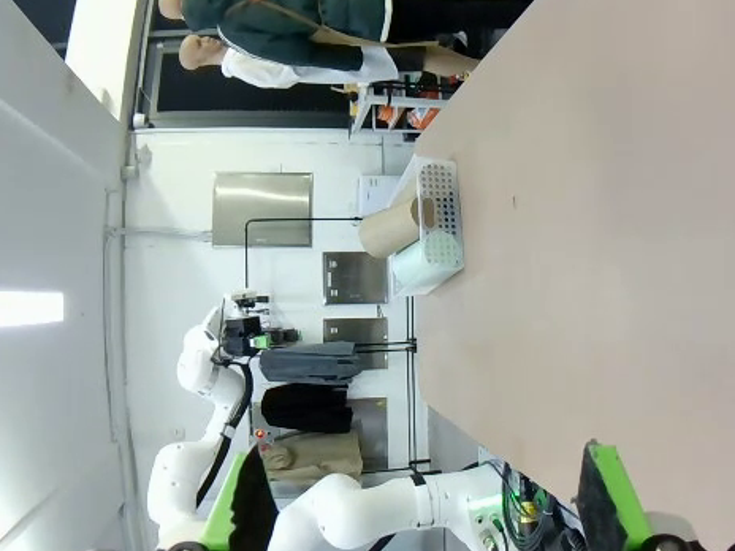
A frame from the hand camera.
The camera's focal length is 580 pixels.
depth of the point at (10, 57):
7.1 ft
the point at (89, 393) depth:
11.1 ft
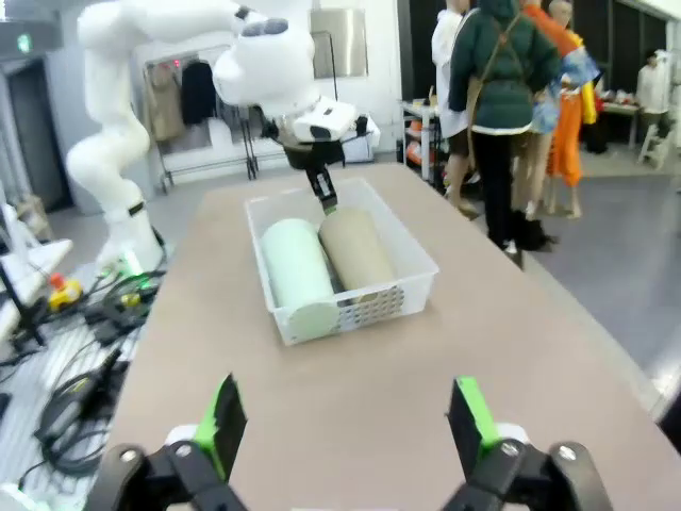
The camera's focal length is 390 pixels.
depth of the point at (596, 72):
5.2 ft
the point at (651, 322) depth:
5.0 ft
